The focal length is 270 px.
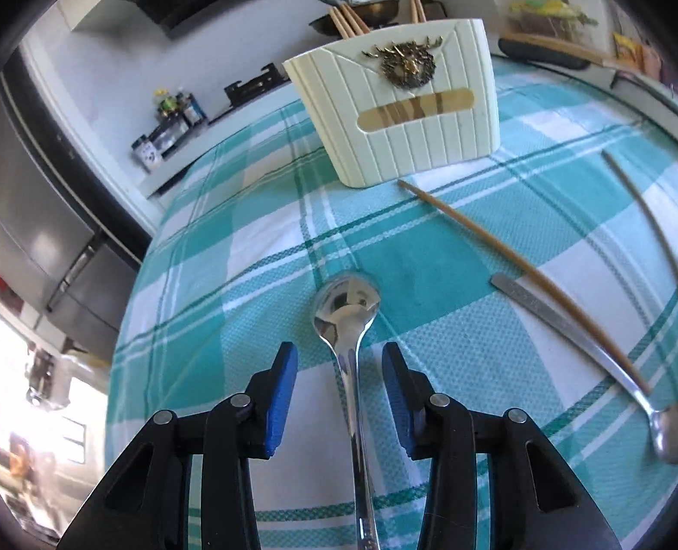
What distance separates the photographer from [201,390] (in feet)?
0.508

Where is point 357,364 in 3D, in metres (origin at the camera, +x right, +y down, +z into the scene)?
(0.009, 0.044, 0.124)

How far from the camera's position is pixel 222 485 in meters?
0.041

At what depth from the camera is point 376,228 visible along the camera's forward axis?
185 mm

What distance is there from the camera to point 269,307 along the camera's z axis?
17.8 cm

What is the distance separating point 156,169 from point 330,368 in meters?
0.739

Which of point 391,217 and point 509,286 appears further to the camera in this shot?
point 391,217

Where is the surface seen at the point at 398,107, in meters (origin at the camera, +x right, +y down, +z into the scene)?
(0.043, -0.123, 0.164)

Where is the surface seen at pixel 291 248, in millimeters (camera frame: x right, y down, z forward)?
(-37, -20, 205)

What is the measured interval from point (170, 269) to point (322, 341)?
0.235 meters

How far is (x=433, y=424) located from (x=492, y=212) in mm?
148

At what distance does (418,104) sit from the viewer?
0.529 feet

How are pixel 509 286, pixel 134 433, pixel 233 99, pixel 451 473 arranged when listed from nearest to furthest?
pixel 451 473
pixel 509 286
pixel 134 433
pixel 233 99

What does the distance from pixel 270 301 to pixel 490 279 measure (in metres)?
0.142

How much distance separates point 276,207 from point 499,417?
0.823 feet

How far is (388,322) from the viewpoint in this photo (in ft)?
0.458

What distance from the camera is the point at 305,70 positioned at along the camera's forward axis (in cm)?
14.2

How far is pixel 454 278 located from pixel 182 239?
0.322 meters

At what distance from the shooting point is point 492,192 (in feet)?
0.549

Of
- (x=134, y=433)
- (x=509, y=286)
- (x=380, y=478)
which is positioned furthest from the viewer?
(x=134, y=433)

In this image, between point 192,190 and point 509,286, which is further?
point 192,190

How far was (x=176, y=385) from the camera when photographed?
166mm

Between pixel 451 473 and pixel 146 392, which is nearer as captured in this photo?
pixel 451 473
